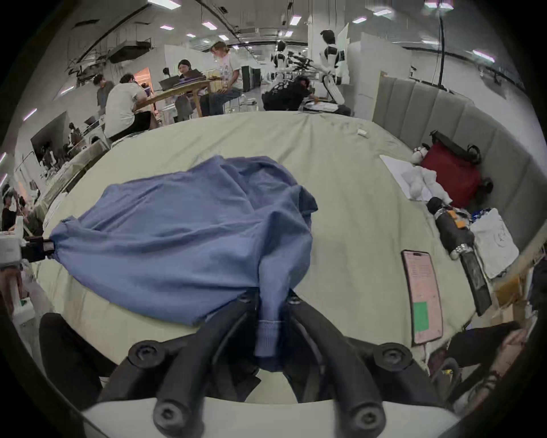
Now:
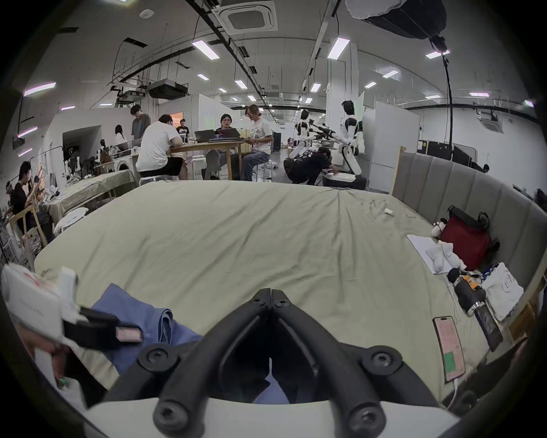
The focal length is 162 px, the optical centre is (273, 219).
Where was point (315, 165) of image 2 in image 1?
[295, 97]
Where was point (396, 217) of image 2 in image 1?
[371, 139]
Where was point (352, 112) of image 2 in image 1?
[333, 42]
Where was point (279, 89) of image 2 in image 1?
[255, 25]
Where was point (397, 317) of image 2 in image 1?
[350, 241]
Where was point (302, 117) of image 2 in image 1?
[279, 49]
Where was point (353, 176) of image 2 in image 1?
[335, 106]
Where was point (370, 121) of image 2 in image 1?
[356, 54]
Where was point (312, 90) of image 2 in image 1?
[292, 23]
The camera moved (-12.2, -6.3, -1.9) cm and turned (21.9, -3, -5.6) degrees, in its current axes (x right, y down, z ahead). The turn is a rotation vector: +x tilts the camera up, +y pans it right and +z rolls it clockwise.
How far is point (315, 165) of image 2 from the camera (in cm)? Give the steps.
Match in image 1: (295, 97)
Lens distortion: too large to triangulate
Depth ~ 226.7 cm
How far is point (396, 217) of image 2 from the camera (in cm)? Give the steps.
Match in image 1: (371, 139)
Lens distortion: too large to triangulate
Depth ~ 65.6 cm
